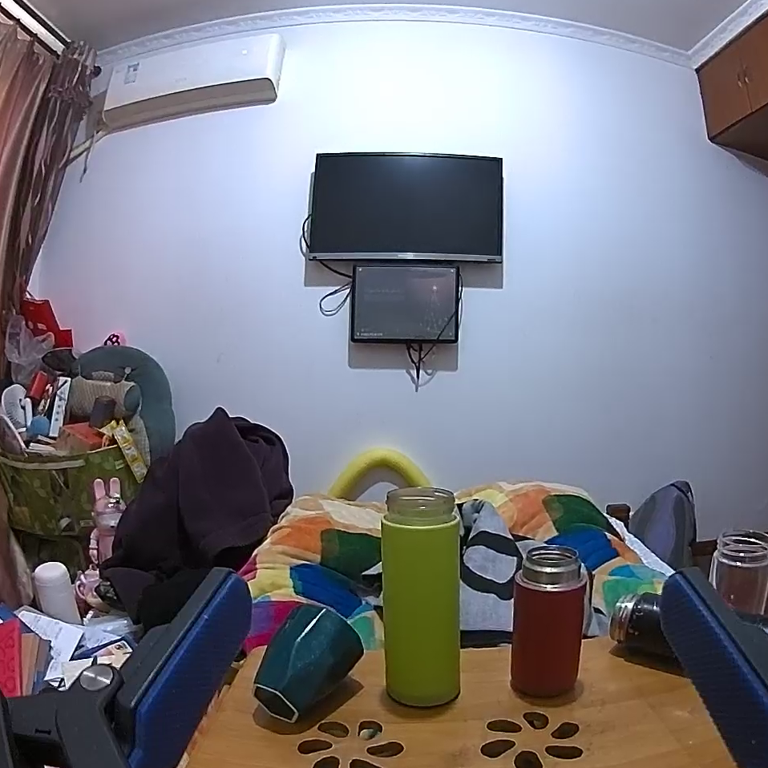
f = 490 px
### If the dark teal cup near (312, 650) drifted to the right in the image and the red thermos cup near (552, 578) didn't move, would the two get closer horizontally?
yes

### Imagine looking back at the camera from the far side of the scene. Would the dark teal cup near (312, 650) be on your right or left compared to the red thermos cup near (552, 578)?
right

### If y grows downward from the top of the photo, does the dark teal cup near (312, 650) have a bigger y than the tall green bottle near (418, 527)?
yes

